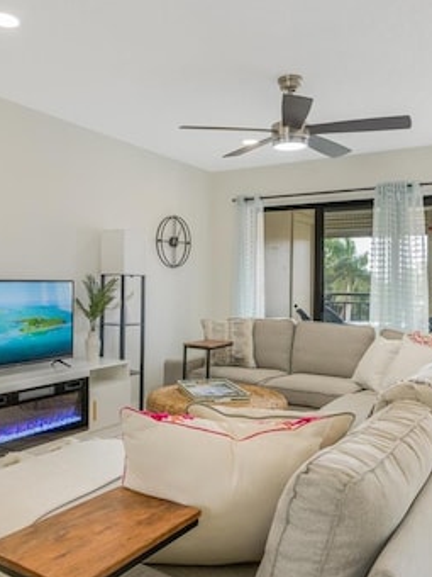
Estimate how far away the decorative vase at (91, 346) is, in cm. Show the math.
Endpoints: (92, 326), (92, 362)
True size ≈ 29.1 cm
Size in pixels = 362 − 326 = 36 px
Focal length ≈ 560 px
Distance from the camera = focal length × true size ÷ size in pixels = 560 × 29.1 ÷ 36 = 452.7 cm
